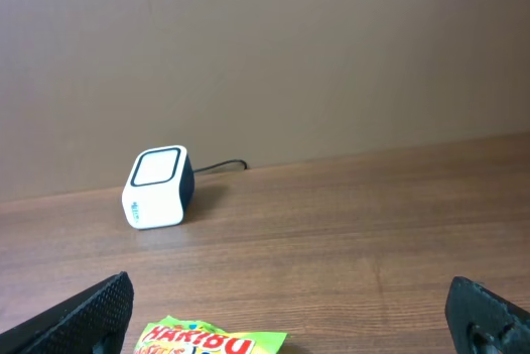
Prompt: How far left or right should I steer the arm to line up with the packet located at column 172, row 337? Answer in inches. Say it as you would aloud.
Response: Left: four inches

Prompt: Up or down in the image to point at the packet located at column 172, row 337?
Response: Down

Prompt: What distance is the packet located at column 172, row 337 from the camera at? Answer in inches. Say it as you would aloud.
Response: Eleven inches

